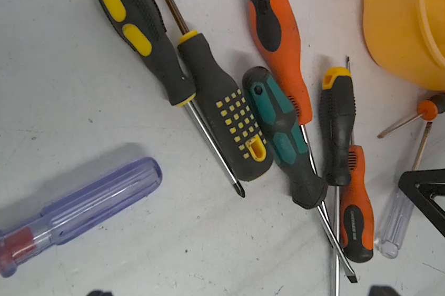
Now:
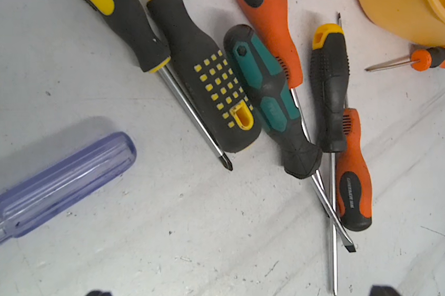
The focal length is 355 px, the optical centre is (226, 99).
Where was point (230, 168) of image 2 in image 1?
[242, 195]
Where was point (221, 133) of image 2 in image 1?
[236, 163]
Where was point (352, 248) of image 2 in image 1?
[353, 279]
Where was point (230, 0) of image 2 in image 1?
[249, 43]
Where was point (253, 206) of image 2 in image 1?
[262, 232]
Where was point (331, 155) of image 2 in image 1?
[336, 188]
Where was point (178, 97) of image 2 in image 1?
[200, 129]
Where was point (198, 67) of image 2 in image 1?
[220, 103]
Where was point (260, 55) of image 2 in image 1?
[274, 95]
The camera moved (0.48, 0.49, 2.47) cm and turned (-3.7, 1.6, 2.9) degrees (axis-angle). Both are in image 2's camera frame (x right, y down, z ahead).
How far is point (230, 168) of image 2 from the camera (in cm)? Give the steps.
In image 1: (242, 195)
Lens distortion: small, but non-square pixels can throw off triangulation
Depth ≈ 21.7 cm
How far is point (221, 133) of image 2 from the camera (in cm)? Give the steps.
In image 1: (236, 163)
Lens distortion: small
Without the rotation = (236, 163) rotated by (3.7, -1.6, -2.9) degrees = (229, 139)
Shift in x = 229 − 221 = 8 px, too small to triangulate
Depth ≈ 19.4 cm
